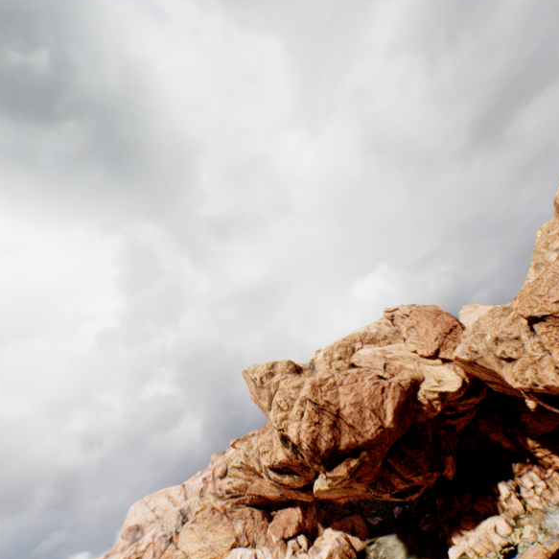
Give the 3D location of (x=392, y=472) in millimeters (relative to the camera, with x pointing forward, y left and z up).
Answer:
(52363, -19220, -32935)

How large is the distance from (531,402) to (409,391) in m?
25.2

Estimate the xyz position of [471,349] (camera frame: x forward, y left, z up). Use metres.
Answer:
(43.35, -26.72, -9.90)

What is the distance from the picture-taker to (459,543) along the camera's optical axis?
49577mm

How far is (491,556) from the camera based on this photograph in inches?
1794

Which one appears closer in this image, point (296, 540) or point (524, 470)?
point (524, 470)

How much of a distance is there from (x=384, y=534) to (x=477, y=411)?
34.0 m

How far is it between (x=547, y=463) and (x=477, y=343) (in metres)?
31.1

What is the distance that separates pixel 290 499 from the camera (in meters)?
76.3

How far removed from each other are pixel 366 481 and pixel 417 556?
18599 millimetres

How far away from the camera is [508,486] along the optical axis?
52240mm

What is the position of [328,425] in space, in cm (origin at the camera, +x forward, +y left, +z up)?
(4826, -768, -2308)

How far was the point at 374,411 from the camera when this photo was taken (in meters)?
47.6

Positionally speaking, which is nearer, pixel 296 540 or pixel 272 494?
pixel 296 540

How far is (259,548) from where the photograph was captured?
75989mm

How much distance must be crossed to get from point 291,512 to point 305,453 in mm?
38020

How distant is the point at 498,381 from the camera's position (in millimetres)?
46982

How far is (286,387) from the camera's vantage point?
5592 cm

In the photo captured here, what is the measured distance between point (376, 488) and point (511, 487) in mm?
22216

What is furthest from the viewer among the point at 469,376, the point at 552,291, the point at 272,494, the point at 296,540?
the point at 272,494

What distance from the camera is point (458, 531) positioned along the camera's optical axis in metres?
50.8

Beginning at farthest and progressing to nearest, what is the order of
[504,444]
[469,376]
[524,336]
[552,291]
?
[504,444], [469,376], [524,336], [552,291]

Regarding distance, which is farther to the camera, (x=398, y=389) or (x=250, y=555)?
(x=250, y=555)
